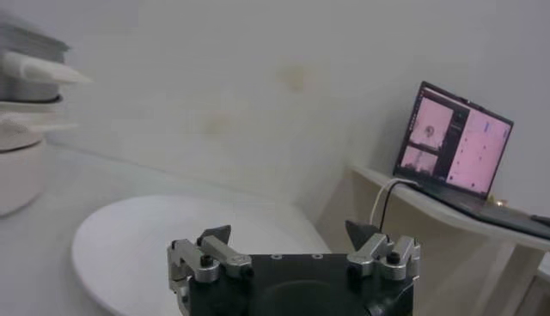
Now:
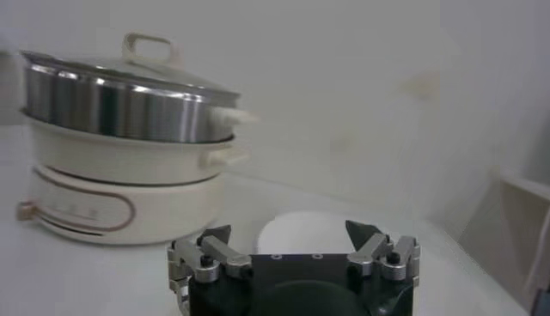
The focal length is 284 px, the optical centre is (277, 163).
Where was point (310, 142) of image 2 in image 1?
[178, 123]
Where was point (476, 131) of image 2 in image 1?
[335, 125]
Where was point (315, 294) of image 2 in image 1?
on the gripper
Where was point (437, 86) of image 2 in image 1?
[305, 79]
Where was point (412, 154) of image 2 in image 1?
[280, 143]
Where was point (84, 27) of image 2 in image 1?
out of view
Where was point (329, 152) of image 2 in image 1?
[199, 135]
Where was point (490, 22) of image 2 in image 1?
[349, 28]
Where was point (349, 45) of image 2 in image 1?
[224, 24]
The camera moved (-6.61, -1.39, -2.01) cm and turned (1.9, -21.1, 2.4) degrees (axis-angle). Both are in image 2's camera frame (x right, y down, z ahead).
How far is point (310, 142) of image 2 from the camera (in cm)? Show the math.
In image 1: (178, 123)
Lens distortion: small
Without the rotation = (178, 123) rotated by (-1.9, 21.1, -2.4) degrees = (285, 136)
Parallax in x = 285 - 310 = -25 px
Pixels from centre = 285 - 277 = 8 px
Depth = (focal length * move right - pixels from centre * move ahead) / parallax = (284 * (-6.61) - 8 * (-2.01)) / (-25) = (-1877.24 - (-16.08)) / (-25) = -1861.16 / (-25) = 74.4 cm
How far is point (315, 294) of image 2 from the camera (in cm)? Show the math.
In image 1: it moves with the camera, so can't triangulate
Depth: about 13.0 cm
